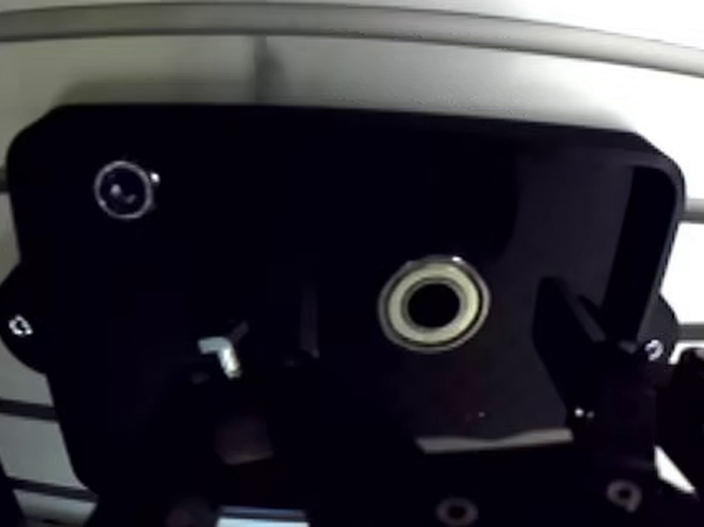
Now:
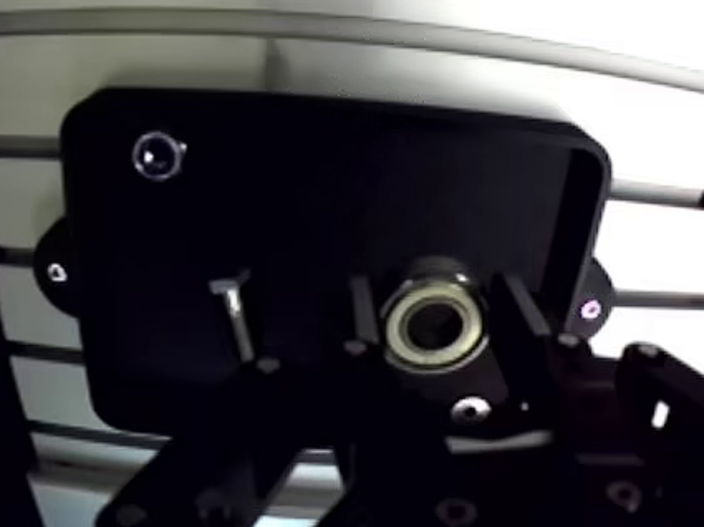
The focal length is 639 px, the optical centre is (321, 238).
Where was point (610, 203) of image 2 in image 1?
[679, 227]
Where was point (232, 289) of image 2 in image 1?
[226, 348]
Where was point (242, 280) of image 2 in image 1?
[238, 336]
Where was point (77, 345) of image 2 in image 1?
[48, 402]
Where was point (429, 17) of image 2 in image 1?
[459, 4]
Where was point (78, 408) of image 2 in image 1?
[59, 468]
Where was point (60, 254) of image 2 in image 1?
[21, 306]
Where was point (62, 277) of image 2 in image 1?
[26, 330]
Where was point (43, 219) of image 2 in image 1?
[2, 263]
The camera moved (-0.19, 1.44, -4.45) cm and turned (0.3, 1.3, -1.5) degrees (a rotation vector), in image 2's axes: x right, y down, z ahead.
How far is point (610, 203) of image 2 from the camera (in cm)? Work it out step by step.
In image 1: (679, 227)
Lens distortion: too large to triangulate
Estimated depth ≈ 24.1 cm
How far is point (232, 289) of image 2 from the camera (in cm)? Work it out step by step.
In image 1: (226, 348)
Lens distortion: small
Without the rotation = (226, 348) rotated by (-0.3, -1.3, 1.5) degrees = (208, 349)
Parallax in y = 349 − 289 = 60 px
Pixels from centre = 349 − 238 = 111 px
Depth = (focal length × move down − pixels from centre × move ahead) ÷ parallax = (639 × 1.44 − 111 × (-4.45)) ÷ 60 = (920.16 − (-493.95)) ÷ 60 = 1414.11 ÷ 60 = 23.6 cm
